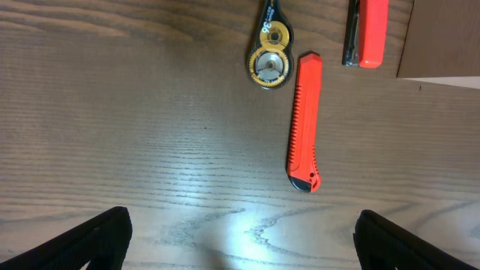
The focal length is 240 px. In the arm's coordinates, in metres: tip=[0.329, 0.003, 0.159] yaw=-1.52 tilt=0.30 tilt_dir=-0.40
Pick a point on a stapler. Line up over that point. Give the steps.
Stapler: at (365, 33)
Going straight down, the gripper lands at: (219, 137)
Offset right in the image ≈ 0.130 m
Offset up in the image ≈ 0.102 m
Image right, in the arm's axes = (cos(yaw), sin(yaw)) = (cos(-1.52), sin(-1.52)) = (0.051, -0.999)
Image up, in the arm's axes = (-sin(yaw), cos(yaw)) = (0.999, 0.051)
Move = offset right * image right + offset up * image up = 0.130 * (0.051, -0.999) + 0.102 * (0.999, 0.051) = (0.109, -0.125) m
New position = tip + move = (0.329, 0.003) + (0.109, -0.125) = (0.438, -0.122) m
Length of the move = sqrt(0.109^2 + (-0.125)^2) = 0.166 m
Lined up before moving (within 0.02 m)? 0.166 >= 0.02, so no
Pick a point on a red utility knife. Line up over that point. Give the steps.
Red utility knife: at (302, 169)
Going straight down, the gripper lands at: (219, 137)
Offset right in the image ≈ 0.089 m
Offset up in the image ≈ -0.035 m
Image right, in the arm's axes = (cos(yaw), sin(yaw)) = (cos(-1.52), sin(-1.52)) = (0.051, -0.999)
Image up, in the arm's axes = (-sin(yaw), cos(yaw)) = (0.999, 0.051)
Move = offset right * image right + offset up * image up = 0.089 * (0.051, -0.999) + (-0.035) * (0.999, 0.051) = (-0.030, -0.091) m
New position = tip + move = (0.329, 0.003) + (-0.030, -0.091) = (0.299, -0.088) m
Length of the move = sqrt((-0.030)^2 + (-0.091)^2) = 0.096 m
Lined up before moving (within 0.02 m)? 0.096 >= 0.02, so no
